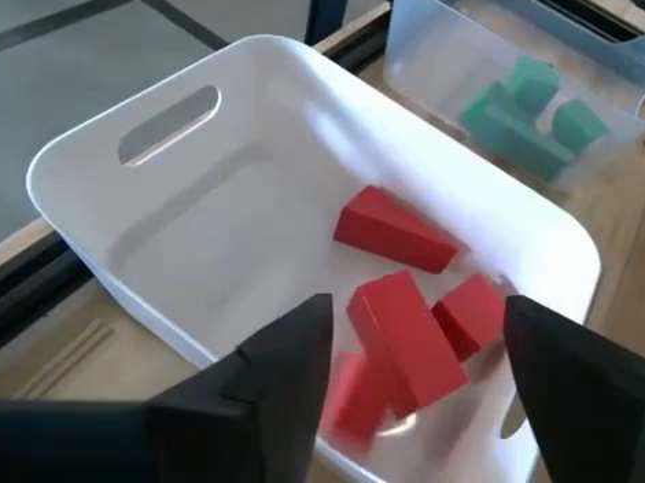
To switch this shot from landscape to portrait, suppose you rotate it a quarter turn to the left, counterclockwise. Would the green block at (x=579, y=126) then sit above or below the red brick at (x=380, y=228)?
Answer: Above.
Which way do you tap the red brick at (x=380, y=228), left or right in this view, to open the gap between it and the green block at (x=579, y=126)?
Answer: Left.
